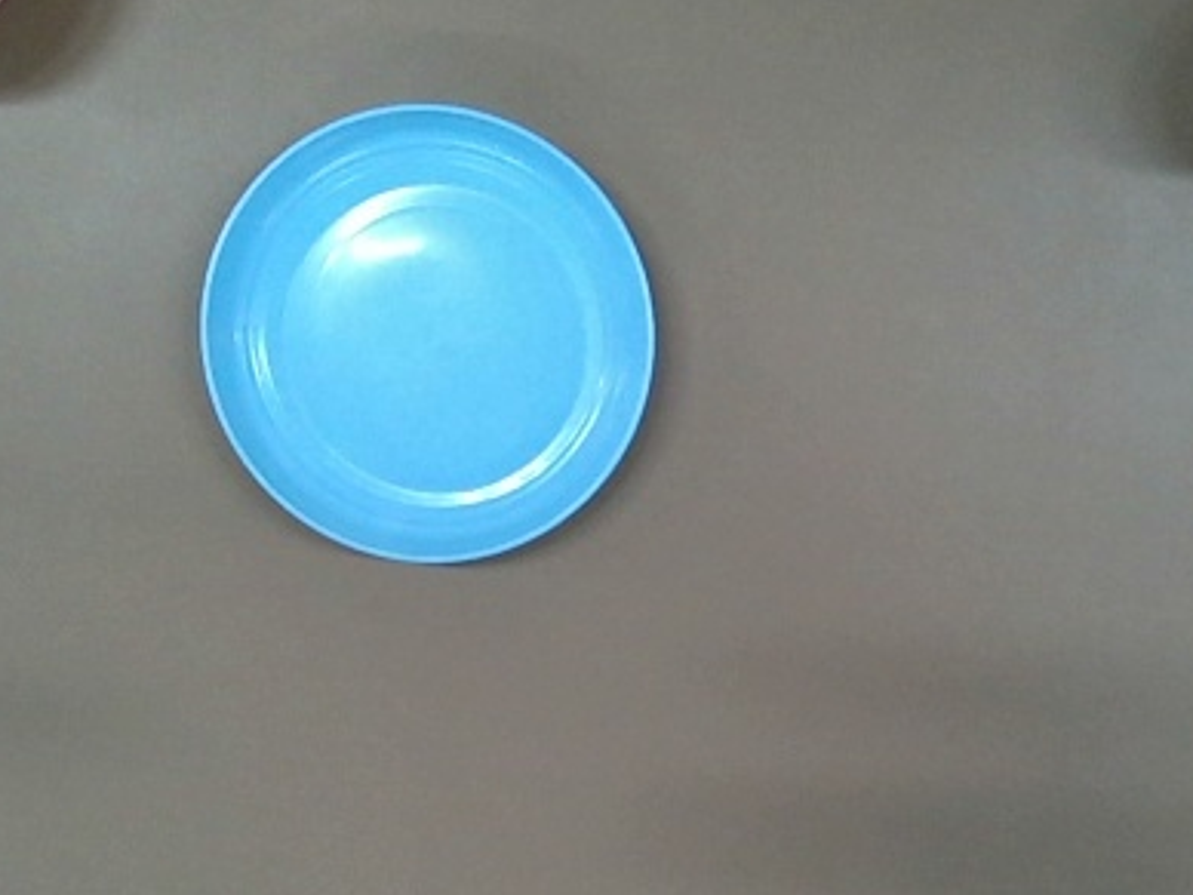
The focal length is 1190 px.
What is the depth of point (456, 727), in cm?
58.0
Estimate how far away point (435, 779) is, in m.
0.585
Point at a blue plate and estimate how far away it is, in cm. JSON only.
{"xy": [425, 293], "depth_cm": 53.6}
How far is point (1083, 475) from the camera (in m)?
0.564
